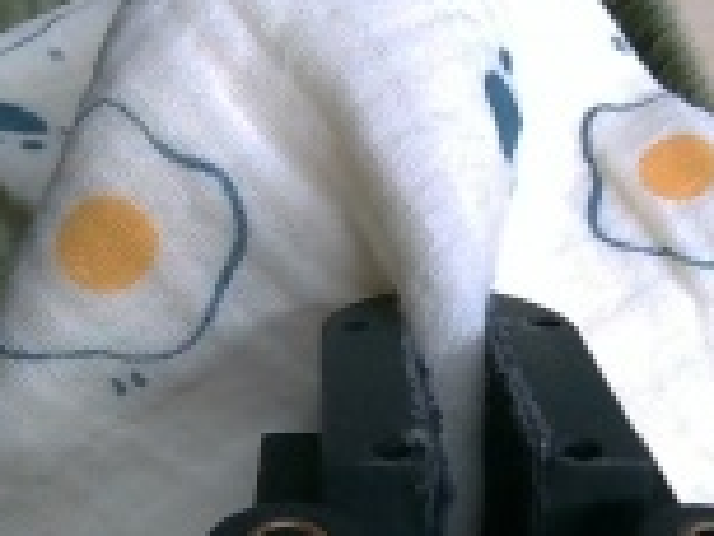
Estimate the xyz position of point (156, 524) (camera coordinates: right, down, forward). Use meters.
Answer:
(-0.022, 0.028, 0.107)

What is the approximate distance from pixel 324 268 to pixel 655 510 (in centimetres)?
4.8

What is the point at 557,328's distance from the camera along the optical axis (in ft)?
0.321

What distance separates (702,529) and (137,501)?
60mm

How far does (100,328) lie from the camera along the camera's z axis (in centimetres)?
10.7

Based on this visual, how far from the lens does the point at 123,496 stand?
0.107m

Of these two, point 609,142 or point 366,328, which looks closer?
point 366,328

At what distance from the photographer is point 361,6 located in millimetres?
113

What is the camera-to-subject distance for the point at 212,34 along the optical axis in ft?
0.370

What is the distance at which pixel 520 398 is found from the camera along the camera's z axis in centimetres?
8.6

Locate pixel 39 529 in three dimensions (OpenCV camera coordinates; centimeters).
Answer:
(-3.4, 2.8, 10.6)

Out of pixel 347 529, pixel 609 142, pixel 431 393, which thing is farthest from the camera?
pixel 609 142

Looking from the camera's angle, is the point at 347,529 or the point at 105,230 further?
the point at 105,230

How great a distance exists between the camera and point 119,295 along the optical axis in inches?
4.24

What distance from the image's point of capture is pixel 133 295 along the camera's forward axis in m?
0.108

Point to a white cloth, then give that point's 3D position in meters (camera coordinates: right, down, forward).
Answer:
(343,226), at (-0.002, -0.004, 0.111)
